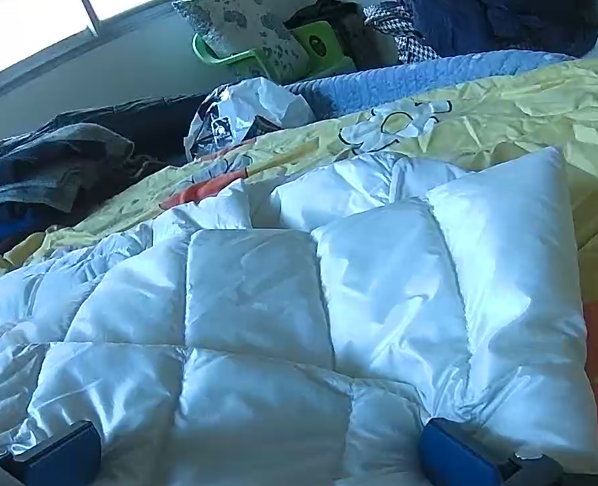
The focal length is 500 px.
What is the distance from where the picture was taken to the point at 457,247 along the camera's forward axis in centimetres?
17.1

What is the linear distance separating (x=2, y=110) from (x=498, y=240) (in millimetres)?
2066

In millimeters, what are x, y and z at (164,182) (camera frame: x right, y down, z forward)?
(-153, -72, 556)

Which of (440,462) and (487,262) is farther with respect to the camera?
(487,262)

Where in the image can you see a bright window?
(80,11)

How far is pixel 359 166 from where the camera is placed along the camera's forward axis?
9.43 inches

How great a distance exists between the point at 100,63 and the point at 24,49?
343 millimetres

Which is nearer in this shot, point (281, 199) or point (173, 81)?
point (281, 199)

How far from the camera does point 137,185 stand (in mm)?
590

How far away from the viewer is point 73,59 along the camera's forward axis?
185.2cm

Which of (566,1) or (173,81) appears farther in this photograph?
(173,81)

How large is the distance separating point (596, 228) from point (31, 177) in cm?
58.4

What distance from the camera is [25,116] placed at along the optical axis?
5.810ft

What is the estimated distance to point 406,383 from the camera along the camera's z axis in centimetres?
14.3

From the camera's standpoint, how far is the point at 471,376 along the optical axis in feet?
0.434

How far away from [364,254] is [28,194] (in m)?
0.497

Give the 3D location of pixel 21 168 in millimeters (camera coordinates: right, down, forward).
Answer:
(-347, -104, 557)

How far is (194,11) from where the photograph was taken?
5.993 feet
